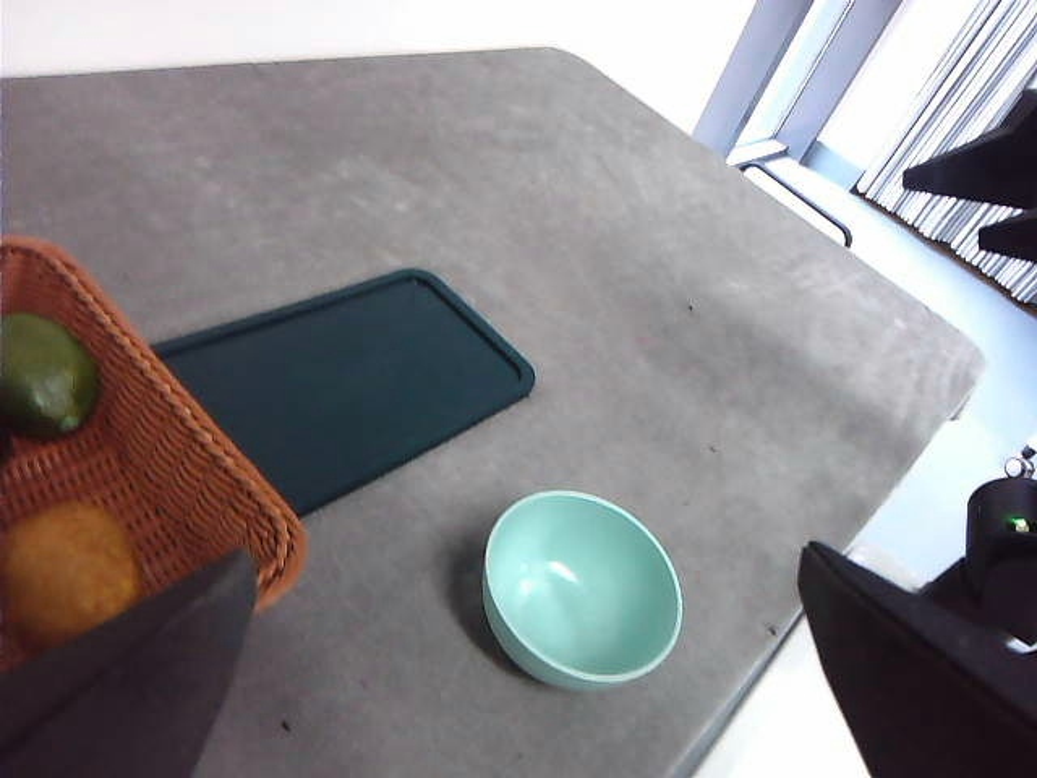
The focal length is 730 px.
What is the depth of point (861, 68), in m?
3.10
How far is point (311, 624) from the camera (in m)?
0.41
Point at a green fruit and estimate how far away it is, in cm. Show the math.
Location: (49, 376)
Opposite edges: (49, 320), (49, 436)
Span in the image = 436 − 320 = 116 px
Actual span ≈ 6.5 cm
Depth = focal length × actual span / span in the image = 730 × 6.5 / 116 = 40.9 cm
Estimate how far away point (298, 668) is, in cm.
38.7
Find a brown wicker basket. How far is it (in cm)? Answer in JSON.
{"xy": [149, 457], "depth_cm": 41.0}
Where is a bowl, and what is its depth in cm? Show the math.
Location: (580, 590)
Opposite edges: (582, 493), (582, 688)
Span in the image = 688 − 493 = 195 px
Actual span ≈ 11.8 cm
Depth = focal length × actual span / span in the image = 730 × 11.8 / 195 = 44.2 cm
